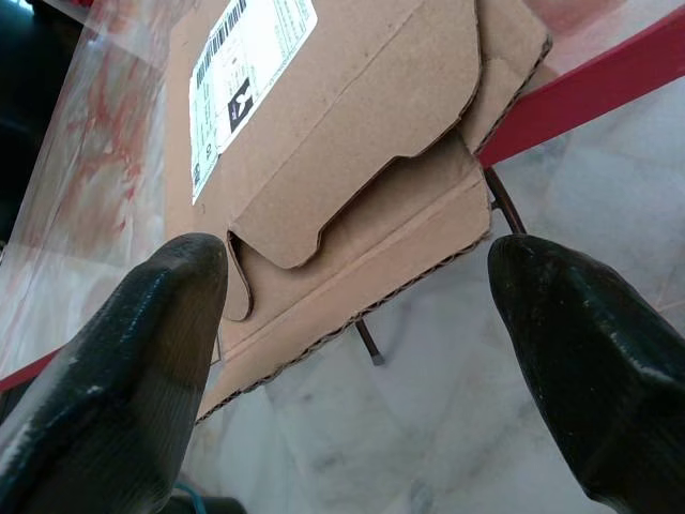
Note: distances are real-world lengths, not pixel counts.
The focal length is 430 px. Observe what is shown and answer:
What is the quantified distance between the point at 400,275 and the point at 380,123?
0.125 ft

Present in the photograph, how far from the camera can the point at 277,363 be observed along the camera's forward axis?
125 mm

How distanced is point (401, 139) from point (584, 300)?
5.5cm

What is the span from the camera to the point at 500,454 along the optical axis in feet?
2.613

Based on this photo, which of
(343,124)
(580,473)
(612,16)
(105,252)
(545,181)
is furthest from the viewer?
(545,181)

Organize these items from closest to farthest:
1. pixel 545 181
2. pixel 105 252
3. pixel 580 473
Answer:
pixel 580 473 → pixel 105 252 → pixel 545 181

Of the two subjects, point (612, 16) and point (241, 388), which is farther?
point (241, 388)

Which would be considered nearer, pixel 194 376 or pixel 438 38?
pixel 194 376

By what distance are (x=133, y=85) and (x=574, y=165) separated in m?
0.793

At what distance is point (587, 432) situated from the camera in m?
0.066

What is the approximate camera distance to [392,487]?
0.915 m

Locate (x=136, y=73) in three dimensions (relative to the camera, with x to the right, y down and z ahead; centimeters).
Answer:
(-17.1, -14.6, 36.1)

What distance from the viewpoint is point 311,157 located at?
0.416 feet

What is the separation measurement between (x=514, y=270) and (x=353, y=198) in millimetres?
51

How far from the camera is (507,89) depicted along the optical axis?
0.087 metres

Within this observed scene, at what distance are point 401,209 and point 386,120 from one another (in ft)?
0.072

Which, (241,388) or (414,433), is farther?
(414,433)

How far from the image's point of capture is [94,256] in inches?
11.40

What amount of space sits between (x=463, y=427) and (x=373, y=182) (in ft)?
2.791

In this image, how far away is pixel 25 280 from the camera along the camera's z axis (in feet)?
1.501

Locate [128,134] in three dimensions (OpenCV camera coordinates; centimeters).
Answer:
(-15.8, -8.5, 32.1)

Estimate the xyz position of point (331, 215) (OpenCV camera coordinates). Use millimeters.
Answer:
(-3, -9, 120)

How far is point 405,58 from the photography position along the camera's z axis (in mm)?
106
